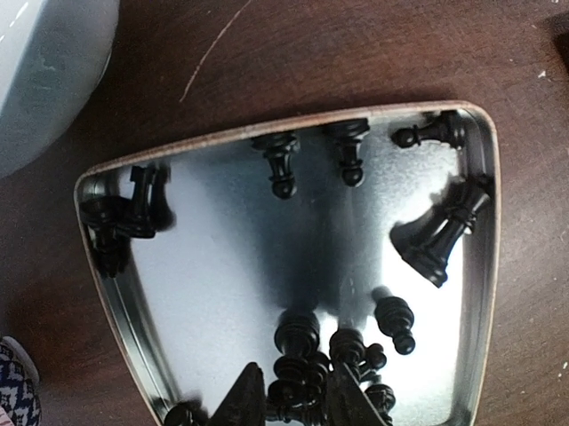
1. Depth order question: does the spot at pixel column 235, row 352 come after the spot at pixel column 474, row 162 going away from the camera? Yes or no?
Yes
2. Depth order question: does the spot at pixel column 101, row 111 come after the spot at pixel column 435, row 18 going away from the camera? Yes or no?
Yes
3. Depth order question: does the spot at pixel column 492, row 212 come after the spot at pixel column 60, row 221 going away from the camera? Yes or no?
No
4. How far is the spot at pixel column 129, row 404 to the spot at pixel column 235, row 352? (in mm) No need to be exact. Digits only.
100
